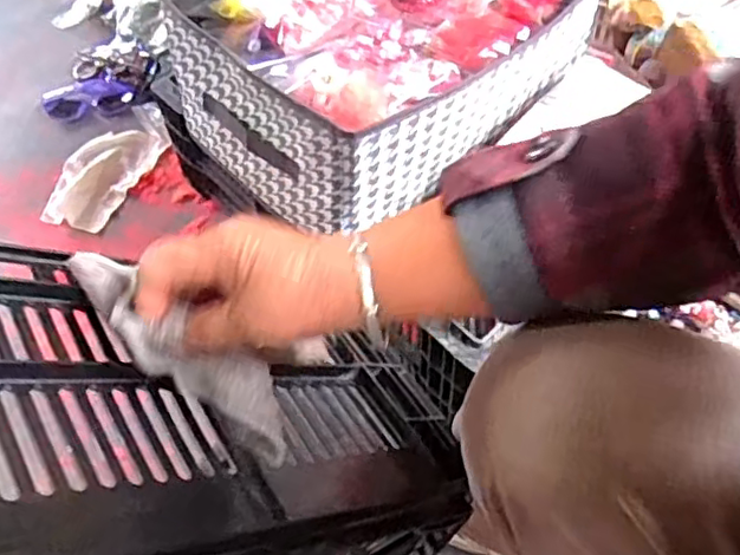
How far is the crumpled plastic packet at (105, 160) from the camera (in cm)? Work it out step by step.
Endpoints: (154, 104), (55, 225)
Physical size ≈ 24.2 cm
Size in the image = √((154 − 55)² + (225 − 104)²) = 156 px
Focal length ≈ 710 px
Depth = focal length × physical size ÷ size in the image = 710 × 24.2 ÷ 156 = 110.1 cm
